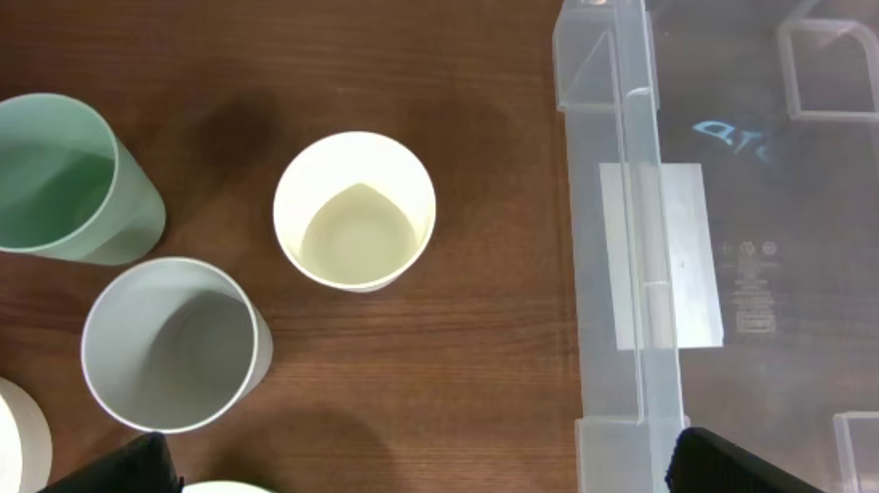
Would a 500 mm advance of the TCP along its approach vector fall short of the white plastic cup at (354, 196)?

nope

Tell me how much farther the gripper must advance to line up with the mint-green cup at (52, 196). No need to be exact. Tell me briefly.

214 mm forward.

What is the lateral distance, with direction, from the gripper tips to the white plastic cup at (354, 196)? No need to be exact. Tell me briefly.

For the white plastic cup at (354, 196): 44 mm left.

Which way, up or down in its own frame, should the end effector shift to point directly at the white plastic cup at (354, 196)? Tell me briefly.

You'd move down.

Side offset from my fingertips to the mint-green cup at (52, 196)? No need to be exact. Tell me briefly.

For the mint-green cup at (52, 196): 216 mm left.

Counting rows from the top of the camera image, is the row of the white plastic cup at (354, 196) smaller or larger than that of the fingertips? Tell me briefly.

The row number is smaller for the white plastic cup at (354, 196).

